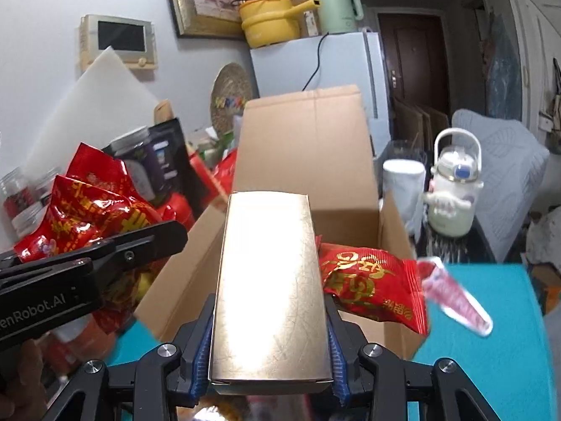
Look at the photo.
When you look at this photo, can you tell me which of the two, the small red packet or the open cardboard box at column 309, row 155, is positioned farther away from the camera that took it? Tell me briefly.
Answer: The open cardboard box is further away.
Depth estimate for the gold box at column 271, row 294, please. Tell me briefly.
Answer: The camera is 10.0cm from the gold box at column 271, row 294.
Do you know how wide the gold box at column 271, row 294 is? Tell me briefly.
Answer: 4.3cm or so.
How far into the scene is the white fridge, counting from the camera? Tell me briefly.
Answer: That's 78.9cm.
